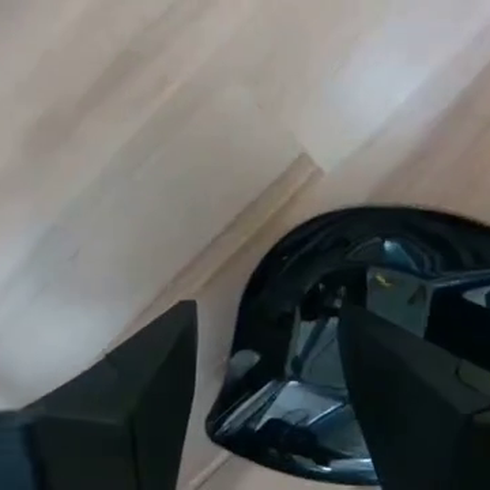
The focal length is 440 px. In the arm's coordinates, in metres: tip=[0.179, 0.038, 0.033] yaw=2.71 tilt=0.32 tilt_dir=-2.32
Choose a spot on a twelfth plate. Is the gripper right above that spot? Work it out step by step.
Twelfth plate: at (294, 259)
Going straight down, the gripper lands at: (257, 303)
Gap right in the image ≈ 0.012 m
Gap up in the image ≈ 0.014 m
Image right, in the arm's axes = (cos(yaw), sin(yaw)) = (cos(2.71), sin(2.71)) = (-0.908, 0.418)
Image up, in the arm's axes = (-sin(yaw), cos(yaw)) = (-0.418, -0.908)
Move = gap right * image right + gap up * image up = 0.012 * (-0.908, 0.418) + 0.014 * (-0.418, -0.908) = (-0.017, -0.008) m
Target = tip + move = (0.179, 0.038) + (-0.017, -0.008) = (0.162, 0.030) m
Length of the move = sqrt((-0.017)^2 + (-0.008)^2) = 0.019 m
Lined up (within 0.02 m)? 0.019 < 0.02, so yes
